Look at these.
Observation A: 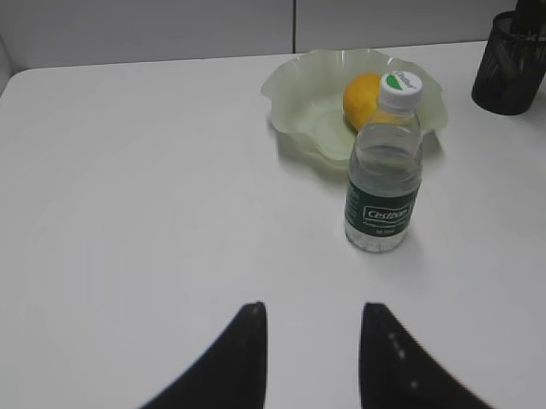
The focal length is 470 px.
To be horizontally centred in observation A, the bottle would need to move left.
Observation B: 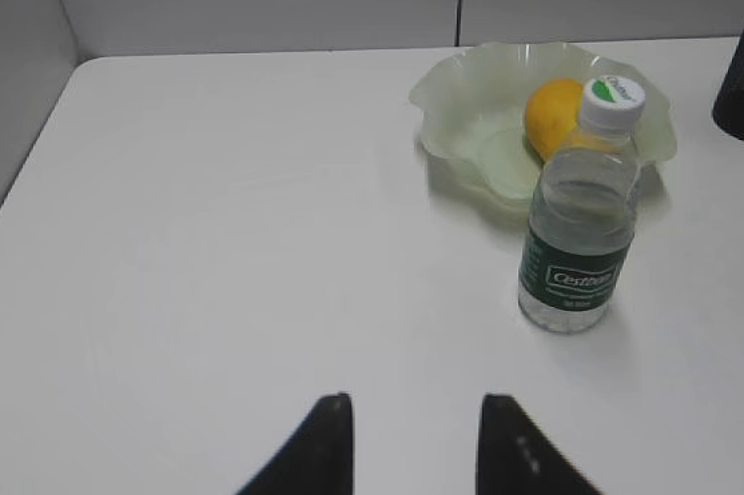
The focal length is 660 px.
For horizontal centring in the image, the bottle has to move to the left.
